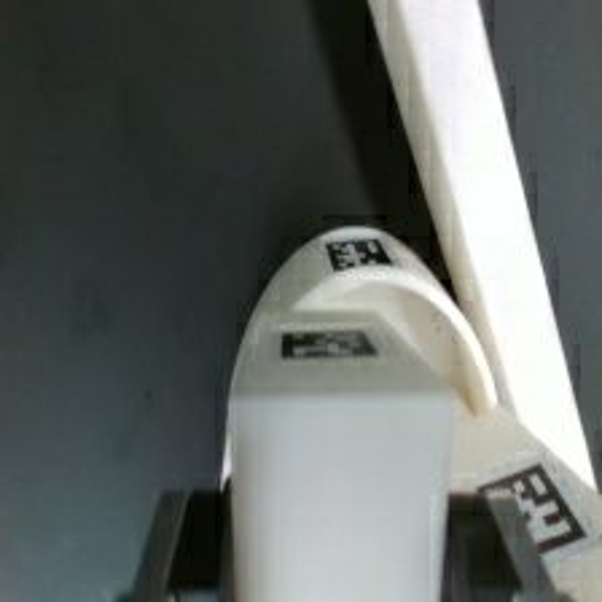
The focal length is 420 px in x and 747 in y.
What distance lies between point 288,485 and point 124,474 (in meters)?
0.121

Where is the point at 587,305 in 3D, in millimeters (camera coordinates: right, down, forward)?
(120, 2, 181)

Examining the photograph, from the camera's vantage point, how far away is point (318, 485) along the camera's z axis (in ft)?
0.230

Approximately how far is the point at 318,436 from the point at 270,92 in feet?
0.312

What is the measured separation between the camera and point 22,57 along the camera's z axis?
13.6cm

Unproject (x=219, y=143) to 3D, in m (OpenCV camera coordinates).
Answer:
(-0.030, -0.030, 0.148)

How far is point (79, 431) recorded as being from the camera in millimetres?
162

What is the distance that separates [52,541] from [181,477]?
2.07 inches

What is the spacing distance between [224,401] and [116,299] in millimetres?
45

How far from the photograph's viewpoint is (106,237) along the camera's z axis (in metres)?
0.150

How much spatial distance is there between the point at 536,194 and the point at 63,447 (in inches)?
7.53

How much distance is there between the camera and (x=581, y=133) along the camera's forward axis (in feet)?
0.544

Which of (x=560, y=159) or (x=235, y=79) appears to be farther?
(x=560, y=159)

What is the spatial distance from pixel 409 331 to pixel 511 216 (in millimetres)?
38

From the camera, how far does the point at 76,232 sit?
148 millimetres

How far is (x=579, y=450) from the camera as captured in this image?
0.157 metres

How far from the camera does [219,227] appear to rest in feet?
0.505

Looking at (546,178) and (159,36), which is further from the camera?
(546,178)

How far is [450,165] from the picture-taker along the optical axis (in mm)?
130

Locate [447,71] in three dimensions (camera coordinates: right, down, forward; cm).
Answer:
(4.1, -3.7, 12.3)
